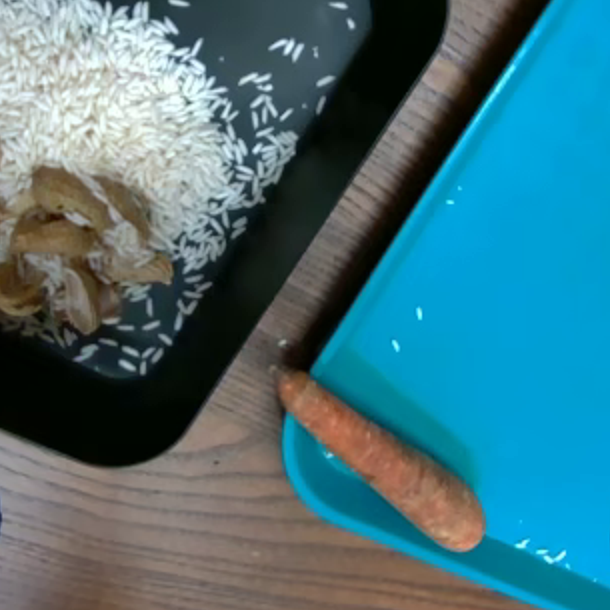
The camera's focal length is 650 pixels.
width of the carrot near (407,477) in scene: 19 millimeters.
the carrot near (407,477) depth estimate: 243 millimeters.
